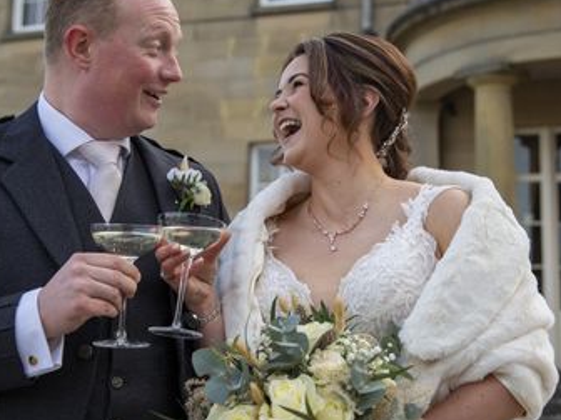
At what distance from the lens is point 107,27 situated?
2.35 metres

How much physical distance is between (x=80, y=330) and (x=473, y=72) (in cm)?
943

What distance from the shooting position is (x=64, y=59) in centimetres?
242

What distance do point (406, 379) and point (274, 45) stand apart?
12.2 m

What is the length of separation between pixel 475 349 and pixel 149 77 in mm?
1048

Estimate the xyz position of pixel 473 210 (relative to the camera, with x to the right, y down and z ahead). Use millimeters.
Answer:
(497, 2, 2401)

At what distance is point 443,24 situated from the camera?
1151cm

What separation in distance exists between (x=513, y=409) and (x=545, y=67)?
30.8ft

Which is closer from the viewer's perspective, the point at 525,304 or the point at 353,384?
the point at 353,384

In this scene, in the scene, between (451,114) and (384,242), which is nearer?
(384,242)

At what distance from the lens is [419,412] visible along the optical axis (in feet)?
6.66

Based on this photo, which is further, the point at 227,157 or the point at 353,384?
the point at 227,157

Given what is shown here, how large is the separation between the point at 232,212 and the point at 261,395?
40.8 feet

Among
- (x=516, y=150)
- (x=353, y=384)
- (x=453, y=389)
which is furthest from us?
(x=516, y=150)

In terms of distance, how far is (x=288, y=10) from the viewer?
13997 mm

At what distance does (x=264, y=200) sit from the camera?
280 cm

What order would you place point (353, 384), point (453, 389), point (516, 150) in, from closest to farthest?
point (353, 384) < point (453, 389) < point (516, 150)

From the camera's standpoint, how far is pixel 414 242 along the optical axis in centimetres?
248

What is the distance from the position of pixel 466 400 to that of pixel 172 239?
0.81m

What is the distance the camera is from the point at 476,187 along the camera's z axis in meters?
2.53

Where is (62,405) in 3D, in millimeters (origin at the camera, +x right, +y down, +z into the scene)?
(-489, 440, 2167)

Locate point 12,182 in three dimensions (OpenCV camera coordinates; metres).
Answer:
(-0.65, -0.07, 2.31)

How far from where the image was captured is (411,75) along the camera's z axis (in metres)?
2.74
